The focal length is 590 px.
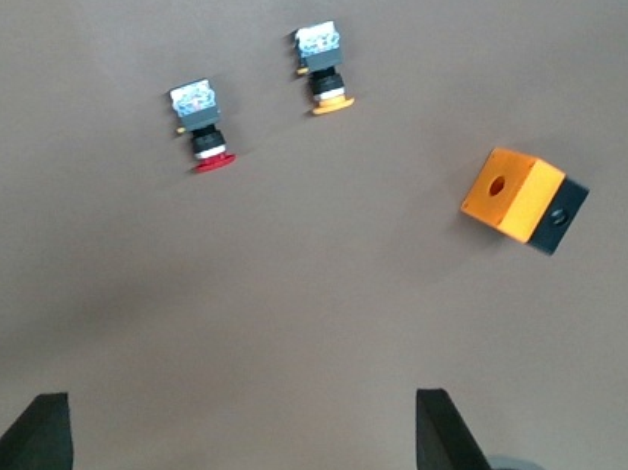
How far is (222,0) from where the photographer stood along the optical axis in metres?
0.496

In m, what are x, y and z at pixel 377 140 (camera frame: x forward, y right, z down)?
(0.566, 0.061, -0.091)

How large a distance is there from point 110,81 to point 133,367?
27.3 centimetres

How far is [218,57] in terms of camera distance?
1.669 ft

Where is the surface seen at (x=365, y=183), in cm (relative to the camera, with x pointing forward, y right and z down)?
(57.6, 5.0, -5.1)

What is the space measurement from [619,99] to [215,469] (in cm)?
56.8

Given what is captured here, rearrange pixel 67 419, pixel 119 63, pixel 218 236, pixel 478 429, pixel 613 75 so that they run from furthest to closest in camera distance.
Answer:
pixel 478 429 → pixel 613 75 → pixel 218 236 → pixel 119 63 → pixel 67 419

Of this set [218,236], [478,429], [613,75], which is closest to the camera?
[218,236]

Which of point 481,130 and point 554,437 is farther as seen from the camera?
point 554,437

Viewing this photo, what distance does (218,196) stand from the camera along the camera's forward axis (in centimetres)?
54.6

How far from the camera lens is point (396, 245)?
0.602 metres

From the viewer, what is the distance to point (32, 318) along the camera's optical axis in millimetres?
537

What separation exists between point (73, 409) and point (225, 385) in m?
0.148

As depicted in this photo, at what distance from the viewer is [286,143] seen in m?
0.546

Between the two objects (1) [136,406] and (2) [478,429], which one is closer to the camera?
(1) [136,406]

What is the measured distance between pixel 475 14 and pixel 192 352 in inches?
16.74

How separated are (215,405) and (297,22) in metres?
0.384

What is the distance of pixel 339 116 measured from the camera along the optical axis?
550 mm

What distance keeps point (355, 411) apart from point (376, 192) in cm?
23.9

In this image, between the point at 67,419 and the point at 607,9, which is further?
the point at 607,9

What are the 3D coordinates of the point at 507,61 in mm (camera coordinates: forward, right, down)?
(573, 188, -170)

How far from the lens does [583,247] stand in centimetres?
65.3

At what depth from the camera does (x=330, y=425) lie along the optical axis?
0.644 meters
